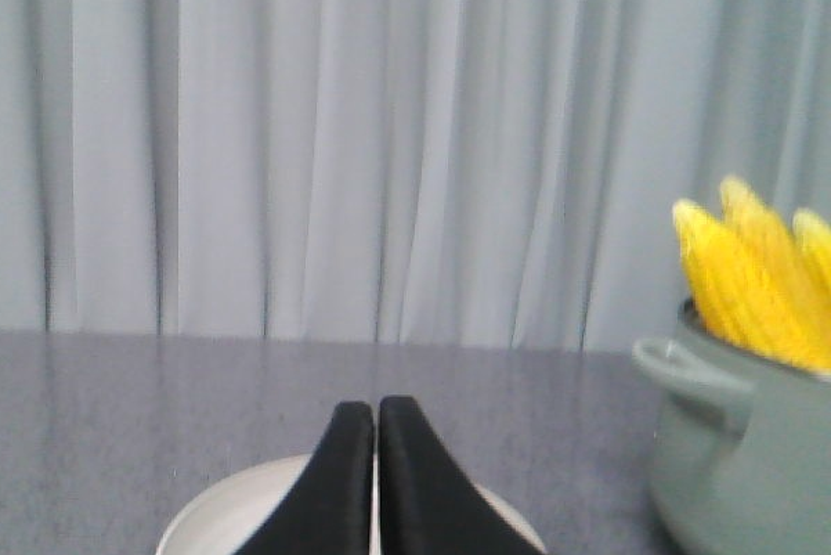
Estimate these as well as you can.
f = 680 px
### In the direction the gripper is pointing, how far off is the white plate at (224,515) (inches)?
about 8.2 in

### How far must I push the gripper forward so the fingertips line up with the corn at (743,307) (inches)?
about 10.1 in

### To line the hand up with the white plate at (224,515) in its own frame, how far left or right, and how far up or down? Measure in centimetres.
8.1 cm left, then 19.7 cm down

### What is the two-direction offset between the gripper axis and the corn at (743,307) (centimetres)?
21.5 cm right, then 9.4 cm down

